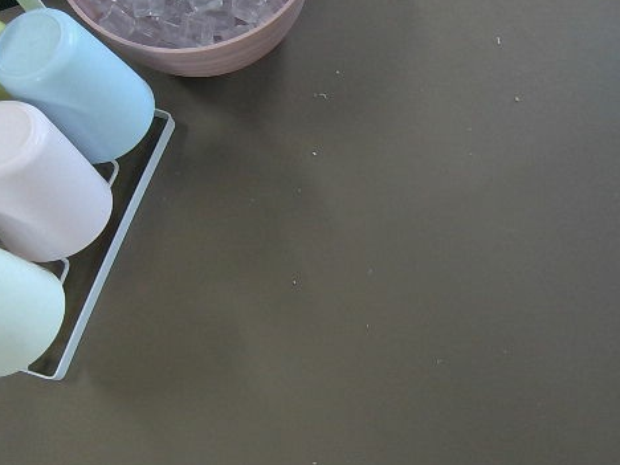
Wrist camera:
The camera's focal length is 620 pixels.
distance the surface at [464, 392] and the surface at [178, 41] about 0.348 m
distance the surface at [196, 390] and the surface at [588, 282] about 0.312 m
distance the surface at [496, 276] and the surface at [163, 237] about 0.265 m
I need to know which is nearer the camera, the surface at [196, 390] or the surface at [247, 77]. the surface at [196, 390]
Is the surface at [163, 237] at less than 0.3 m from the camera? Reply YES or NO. NO
